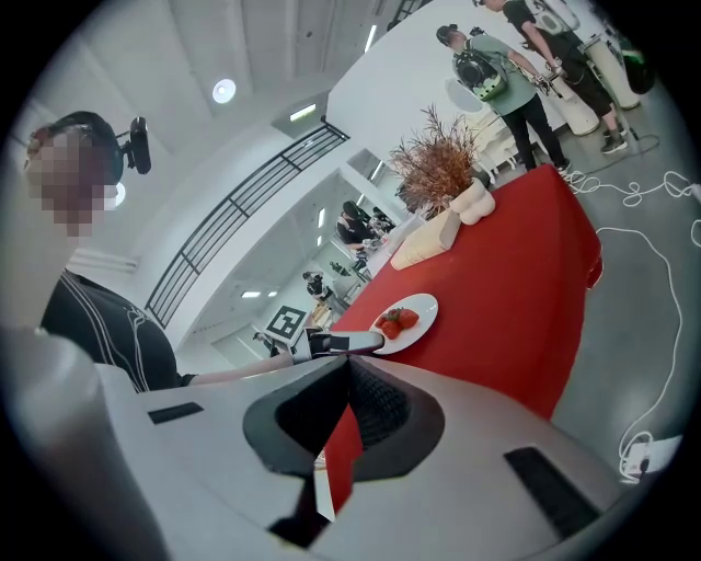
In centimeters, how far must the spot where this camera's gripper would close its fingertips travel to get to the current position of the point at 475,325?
17.1

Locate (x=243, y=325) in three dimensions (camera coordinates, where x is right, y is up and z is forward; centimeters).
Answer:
(-337.4, -153.7, 458.0)

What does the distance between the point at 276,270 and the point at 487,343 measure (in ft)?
16.447

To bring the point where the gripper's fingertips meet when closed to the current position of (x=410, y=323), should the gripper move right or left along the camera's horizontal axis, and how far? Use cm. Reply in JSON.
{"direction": "right", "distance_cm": 10.6}

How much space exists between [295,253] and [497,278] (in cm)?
502.9

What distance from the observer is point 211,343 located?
334.9cm

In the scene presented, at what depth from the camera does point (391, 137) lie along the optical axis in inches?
105.70

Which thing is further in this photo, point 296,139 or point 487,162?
point 296,139

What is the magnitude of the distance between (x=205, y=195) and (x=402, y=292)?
4.281 metres

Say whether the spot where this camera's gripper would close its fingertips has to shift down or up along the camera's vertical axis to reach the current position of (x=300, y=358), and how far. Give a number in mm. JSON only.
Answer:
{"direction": "down", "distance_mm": 65}

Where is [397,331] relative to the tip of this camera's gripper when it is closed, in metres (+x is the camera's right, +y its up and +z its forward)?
(0.087, -0.040, 0.165)

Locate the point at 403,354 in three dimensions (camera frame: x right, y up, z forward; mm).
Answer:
(85, -124, 245)

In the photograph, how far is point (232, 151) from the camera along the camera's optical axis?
2774 millimetres

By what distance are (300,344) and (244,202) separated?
12.244 ft

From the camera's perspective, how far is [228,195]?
108.17 inches

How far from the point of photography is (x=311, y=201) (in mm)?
3710

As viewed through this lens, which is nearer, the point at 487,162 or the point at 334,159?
the point at 487,162

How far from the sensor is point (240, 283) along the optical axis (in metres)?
3.620

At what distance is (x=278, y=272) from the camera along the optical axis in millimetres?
4625

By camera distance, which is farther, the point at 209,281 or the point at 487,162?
the point at 209,281

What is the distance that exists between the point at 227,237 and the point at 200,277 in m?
0.931

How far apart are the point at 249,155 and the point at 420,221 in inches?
155.45

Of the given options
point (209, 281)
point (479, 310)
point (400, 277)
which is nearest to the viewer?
point (479, 310)

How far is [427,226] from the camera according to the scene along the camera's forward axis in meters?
0.473

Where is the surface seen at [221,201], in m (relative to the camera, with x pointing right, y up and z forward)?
(-2.645, 1.565, 2.712)

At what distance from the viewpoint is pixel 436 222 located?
16.73 inches

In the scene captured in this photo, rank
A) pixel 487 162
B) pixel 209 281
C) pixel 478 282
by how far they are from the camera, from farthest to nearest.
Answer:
1. pixel 209 281
2. pixel 487 162
3. pixel 478 282
